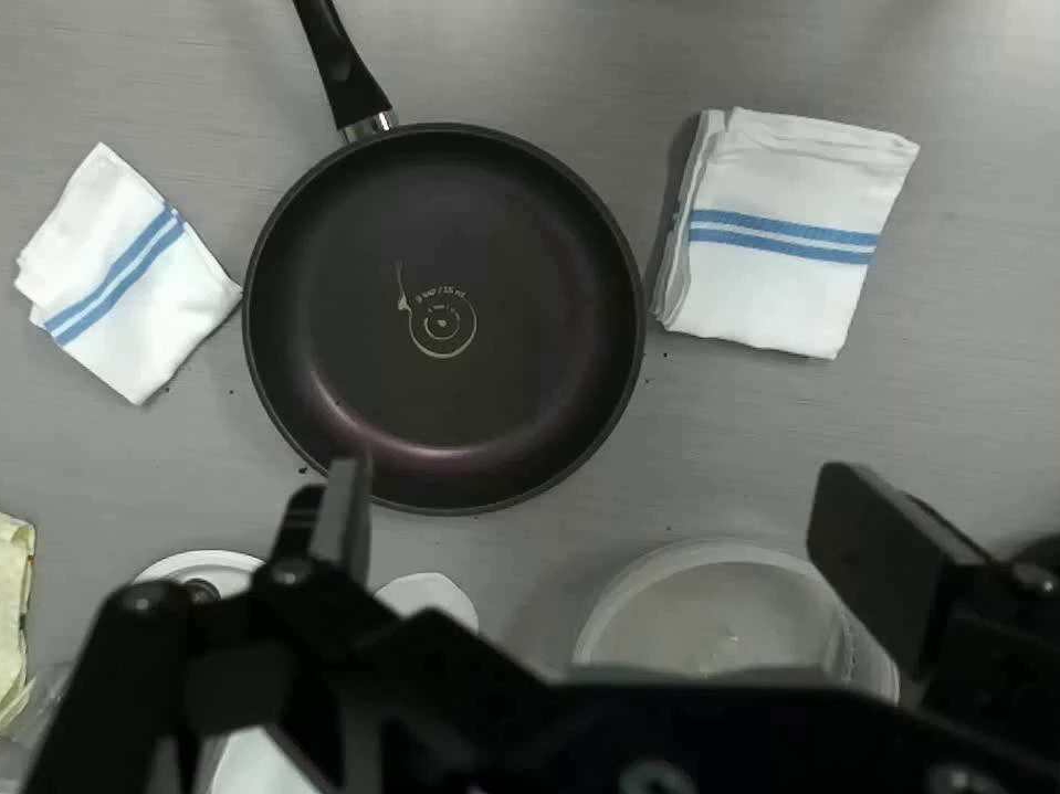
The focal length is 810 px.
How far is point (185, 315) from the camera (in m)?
0.67
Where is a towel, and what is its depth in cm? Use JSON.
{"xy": [127, 285], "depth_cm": 66.3}
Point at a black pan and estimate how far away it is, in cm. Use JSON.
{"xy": [447, 313], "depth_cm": 66.7}
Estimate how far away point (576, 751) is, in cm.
7.5
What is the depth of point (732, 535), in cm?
71.1
